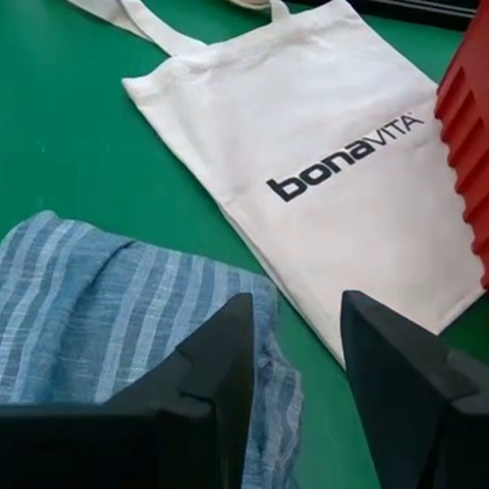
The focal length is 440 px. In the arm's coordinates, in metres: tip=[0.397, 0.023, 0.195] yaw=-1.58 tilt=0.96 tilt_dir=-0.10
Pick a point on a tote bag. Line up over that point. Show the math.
Tote bag: pixel (288, 107)
Spot straight below the gripper: (227, 451)
Offset right in the image ≈ 0.046 m
Offset up in the image ≈ 0.300 m
Image right, in the arm's axes = (cos(yaw), sin(yaw)) = (cos(-1.58), sin(-1.58)) = (-0.009, -1.000)
Image up, in the arm's axes = (-sin(yaw), cos(yaw)) = (1.000, -0.009)
Move = offset right × image right + offset up × image up = 0.046 × (-0.009, -1.000) + 0.300 × (1.000, -0.009) = (0.300, -0.049) m
Goal = tip + move = (0.397, 0.023) + (0.300, -0.049) = (0.697, -0.026) m
Length of the move = √(0.300² + (-0.049)²) = 0.304 m
Lined up already (within 0.02 m)? 0.304 ≥ 0.02, so no
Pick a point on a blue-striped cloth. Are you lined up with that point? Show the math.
Blue-striped cloth: pixel (90, 299)
Spot straight below the gripper: (227, 451)
Offset right in the image ≈ -0.088 m
Offset up in the image ≈ 0.072 m
Image right, in the arm's axes = (cos(yaw), sin(yaw)) = (cos(-1.58), sin(-1.58)) = (-0.009, -1.000)
Image up, in the arm's axes = (-sin(yaw), cos(yaw)) = (1.000, -0.009)
Move = offset right × image right + offset up × image up = -0.088 × (-0.009, -1.000) + 0.072 × (1.000, -0.009) = (0.073, 0.087) m
Goal = tip + move = (0.397, 0.023) + (0.073, 0.087) = (0.470, 0.110) m
Length of the move = √(0.073² + 0.087²) = 0.114 m
Lined up (within 0.02 m)? 0.114 ≥ 0.02, so no
